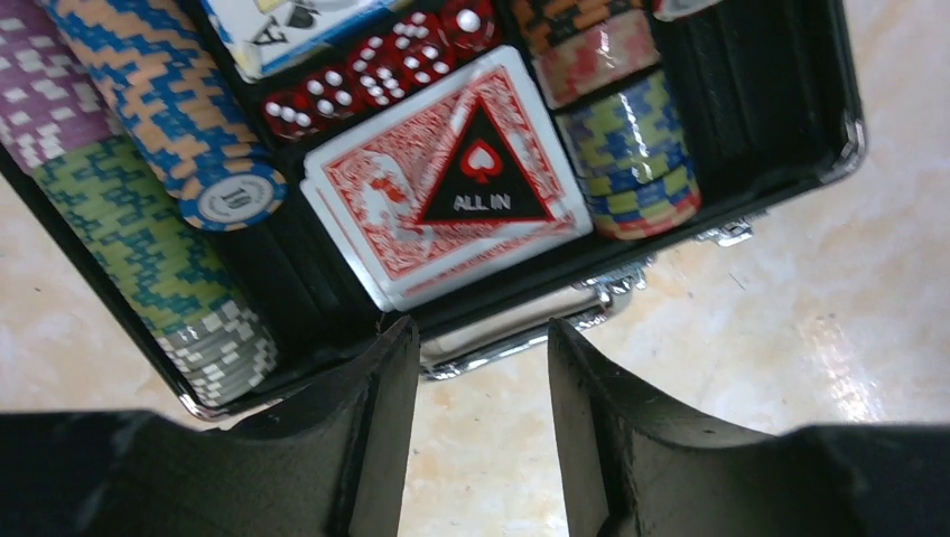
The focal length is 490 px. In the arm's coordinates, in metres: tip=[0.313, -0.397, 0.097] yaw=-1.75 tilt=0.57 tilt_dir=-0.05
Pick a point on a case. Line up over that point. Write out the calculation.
Case: at (756, 55)
Going straight down, the gripper lands at: (491, 283)
Error right in the picture ≈ 0.096 m
Error up in the picture ≈ 0.086 m
Picture right, in the arm's axes = (cos(yaw), sin(yaw)) = (cos(-1.75), sin(-1.75)) = (-0.178, -0.984)
Picture up, in the arm's axes = (-sin(yaw), cos(yaw)) = (0.984, -0.178)
Move = error right × picture right + error up × picture up = 0.096 × (-0.178, -0.984) + 0.086 × (0.984, -0.178) = (0.068, -0.110) m
Target = tip + move = (0.313, -0.397) + (0.068, -0.110) = (0.381, -0.507) m
Length of the move = √(0.068² + (-0.110)²) = 0.129 m
Lined up before moving (within 0.02 m)? 0.129 ≥ 0.02, so no
